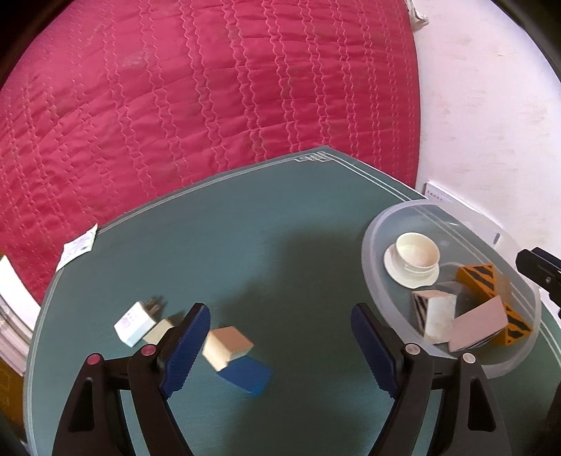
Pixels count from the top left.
Q1. the depth at the white plug adapter near x=133, y=323, in mm?
A1. 170 millimetres.

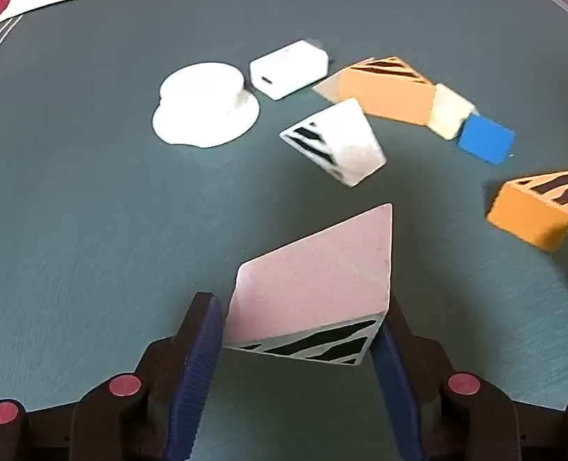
Q2. the depth at the white box near x=289, y=67, in mm?
A2. 259 millimetres.

